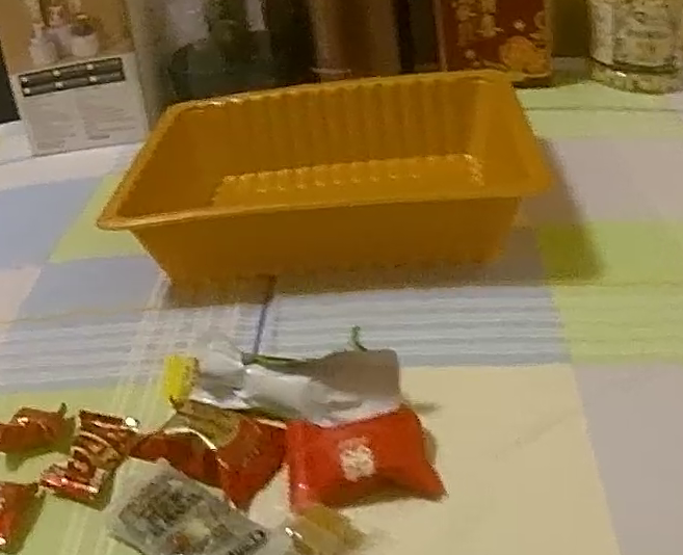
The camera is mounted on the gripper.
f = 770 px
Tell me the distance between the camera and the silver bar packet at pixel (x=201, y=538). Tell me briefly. About 30.0 cm from the camera.
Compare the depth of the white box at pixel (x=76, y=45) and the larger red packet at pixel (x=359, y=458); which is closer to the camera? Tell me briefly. That would be the larger red packet.
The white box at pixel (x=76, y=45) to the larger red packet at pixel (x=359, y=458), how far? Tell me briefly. Just about 52.4 cm.
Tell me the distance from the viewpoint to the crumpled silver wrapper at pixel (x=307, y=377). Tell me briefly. I'd estimate 37.0 cm.
